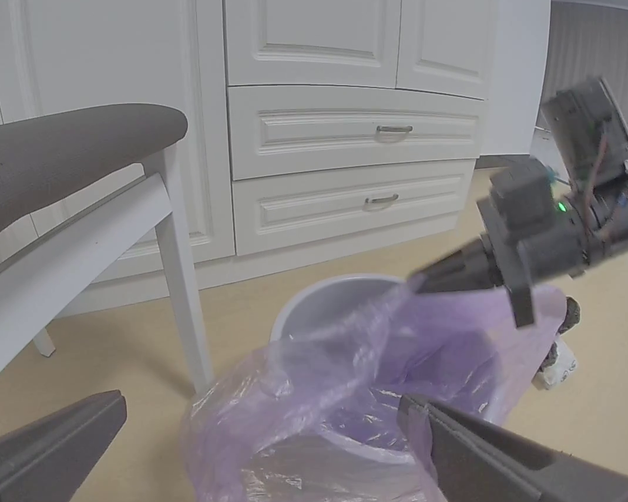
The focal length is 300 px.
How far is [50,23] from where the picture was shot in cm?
28.6

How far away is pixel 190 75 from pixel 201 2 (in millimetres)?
129

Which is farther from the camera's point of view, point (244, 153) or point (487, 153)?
point (487, 153)

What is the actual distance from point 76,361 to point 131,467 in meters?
0.259

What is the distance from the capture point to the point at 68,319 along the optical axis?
1.769 feet

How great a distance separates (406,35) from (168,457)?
936mm

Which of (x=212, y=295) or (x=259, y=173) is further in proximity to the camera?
(x=212, y=295)

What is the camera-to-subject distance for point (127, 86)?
1.321 feet

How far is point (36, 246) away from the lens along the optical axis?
11.9cm

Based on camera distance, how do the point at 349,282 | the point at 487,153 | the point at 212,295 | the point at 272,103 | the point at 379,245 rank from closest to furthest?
the point at 349,282, the point at 272,103, the point at 212,295, the point at 379,245, the point at 487,153

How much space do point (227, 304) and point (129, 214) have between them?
1.605ft

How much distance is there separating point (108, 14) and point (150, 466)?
696 mm

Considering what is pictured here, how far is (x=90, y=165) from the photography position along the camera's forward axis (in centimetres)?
12.5

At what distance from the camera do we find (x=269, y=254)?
0.733 meters

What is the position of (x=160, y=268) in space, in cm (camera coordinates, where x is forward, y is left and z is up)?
(59.9, 32.7, -3.9)

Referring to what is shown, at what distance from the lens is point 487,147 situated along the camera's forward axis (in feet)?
6.083

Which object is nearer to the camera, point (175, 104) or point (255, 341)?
point (175, 104)

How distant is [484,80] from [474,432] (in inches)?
40.29

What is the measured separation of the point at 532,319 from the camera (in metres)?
0.190

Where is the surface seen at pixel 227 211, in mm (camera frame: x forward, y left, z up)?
(614, 179, 83)

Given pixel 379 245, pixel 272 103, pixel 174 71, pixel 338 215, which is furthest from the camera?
pixel 379 245

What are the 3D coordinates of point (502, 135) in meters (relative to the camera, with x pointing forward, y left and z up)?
(1.888, -1.315, 0.768)

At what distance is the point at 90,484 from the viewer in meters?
0.287
